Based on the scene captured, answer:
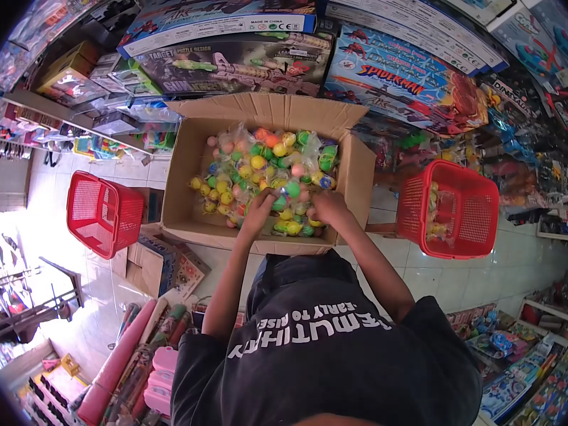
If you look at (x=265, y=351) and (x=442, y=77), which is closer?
(x=265, y=351)

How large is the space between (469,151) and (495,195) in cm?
28.4

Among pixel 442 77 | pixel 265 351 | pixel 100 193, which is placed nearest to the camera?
pixel 265 351

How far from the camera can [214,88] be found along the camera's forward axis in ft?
1.61

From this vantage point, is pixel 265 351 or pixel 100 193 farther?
pixel 100 193

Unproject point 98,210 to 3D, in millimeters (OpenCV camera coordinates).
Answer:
(-964, -14, 828)

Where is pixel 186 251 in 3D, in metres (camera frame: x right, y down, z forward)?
(-0.640, 0.250, 1.311)

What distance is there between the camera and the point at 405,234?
2.343ft

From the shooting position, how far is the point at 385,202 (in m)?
1.47

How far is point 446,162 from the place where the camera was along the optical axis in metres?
0.53

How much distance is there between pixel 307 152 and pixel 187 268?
44.40 inches

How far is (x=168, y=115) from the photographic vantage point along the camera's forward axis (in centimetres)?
75.4

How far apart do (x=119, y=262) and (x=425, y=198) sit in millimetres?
1547

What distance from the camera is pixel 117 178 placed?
4.634ft

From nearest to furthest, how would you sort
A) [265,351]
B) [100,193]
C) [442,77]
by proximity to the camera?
[265,351] < [442,77] < [100,193]

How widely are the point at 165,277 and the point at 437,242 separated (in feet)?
4.48

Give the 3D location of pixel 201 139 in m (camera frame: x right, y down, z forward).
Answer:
(-0.273, -0.240, 0.651)

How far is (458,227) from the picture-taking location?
28.35 inches

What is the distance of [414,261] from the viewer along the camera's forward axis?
4.624 ft

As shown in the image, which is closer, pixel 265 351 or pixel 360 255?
pixel 265 351

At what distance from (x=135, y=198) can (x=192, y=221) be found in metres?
0.36

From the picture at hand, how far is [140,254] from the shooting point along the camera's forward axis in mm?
1042

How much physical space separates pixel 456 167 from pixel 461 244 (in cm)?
28.5
